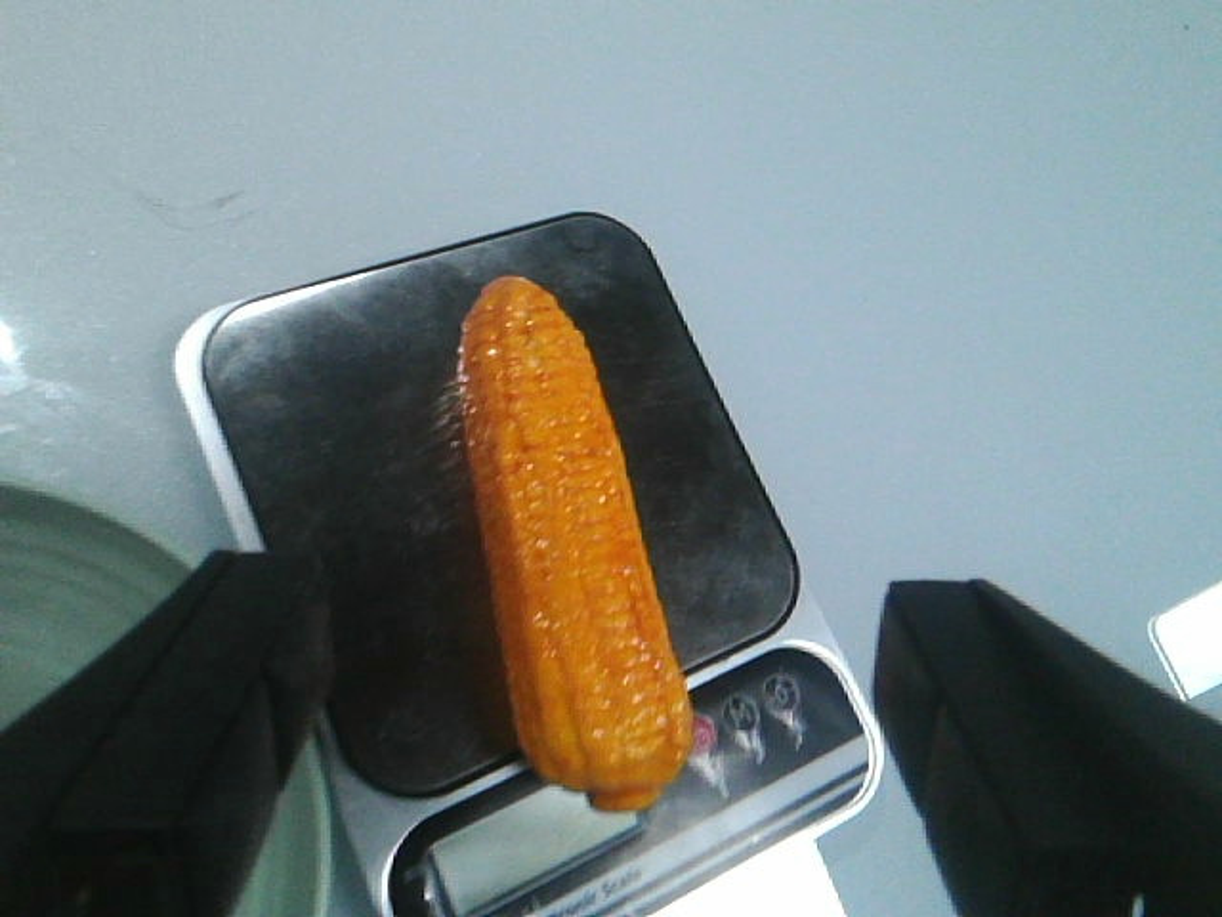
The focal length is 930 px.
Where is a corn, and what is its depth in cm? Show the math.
Location: (600, 702)
Opposite edges: (515, 277), (621, 809)
Size in the image = sqrt((621 - 515)**2 + (809 - 277)**2) = 542 px
Actual size ~ 12.8 cm
Distance = focal length * actual size / size in the image = 930 * 12.8 / 542 = 22.0 cm
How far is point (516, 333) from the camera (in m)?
0.227
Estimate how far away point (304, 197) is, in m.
0.301
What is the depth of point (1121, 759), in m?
0.076
